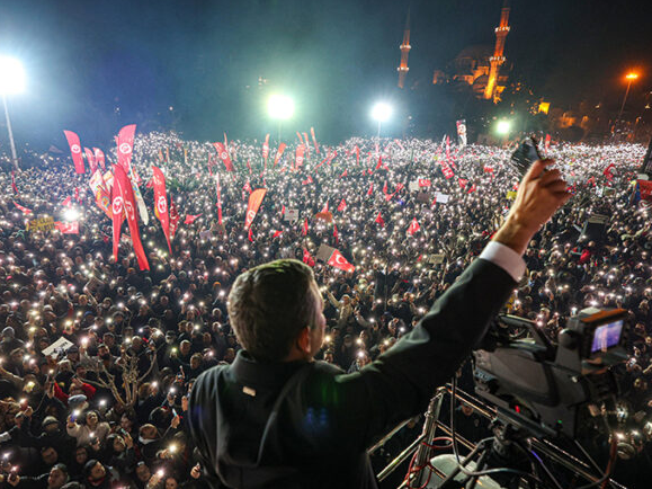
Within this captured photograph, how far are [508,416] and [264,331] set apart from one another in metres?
1.58

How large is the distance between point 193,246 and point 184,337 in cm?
708

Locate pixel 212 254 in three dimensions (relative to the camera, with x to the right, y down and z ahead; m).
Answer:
(-4.38, 0.39, 11.97)

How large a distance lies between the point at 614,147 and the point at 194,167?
75.1 meters

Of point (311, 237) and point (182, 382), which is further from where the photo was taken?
point (311, 237)

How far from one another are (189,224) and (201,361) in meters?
9.94

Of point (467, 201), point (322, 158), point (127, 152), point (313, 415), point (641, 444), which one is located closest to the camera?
point (313, 415)

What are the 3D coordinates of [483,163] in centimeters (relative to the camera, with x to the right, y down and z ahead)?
(1571, -803, 3434)

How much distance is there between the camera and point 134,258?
11201 mm

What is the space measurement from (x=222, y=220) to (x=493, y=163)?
3243cm

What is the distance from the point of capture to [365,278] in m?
10.8

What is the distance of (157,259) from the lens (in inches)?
462

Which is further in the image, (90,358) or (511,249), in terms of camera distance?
(90,358)

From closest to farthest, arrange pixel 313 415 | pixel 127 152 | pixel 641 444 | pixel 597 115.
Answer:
pixel 313 415, pixel 641 444, pixel 127 152, pixel 597 115

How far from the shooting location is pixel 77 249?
38.0ft

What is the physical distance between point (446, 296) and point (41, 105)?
58816 mm

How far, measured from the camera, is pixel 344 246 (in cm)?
1448

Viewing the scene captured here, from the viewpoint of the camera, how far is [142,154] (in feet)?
137

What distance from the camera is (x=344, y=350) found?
7.99 meters

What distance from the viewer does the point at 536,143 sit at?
7.00ft

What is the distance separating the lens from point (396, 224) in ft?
54.6

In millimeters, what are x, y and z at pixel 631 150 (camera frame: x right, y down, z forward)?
(48615, -14901, 56577)

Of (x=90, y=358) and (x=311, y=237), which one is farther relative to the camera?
(x=311, y=237)
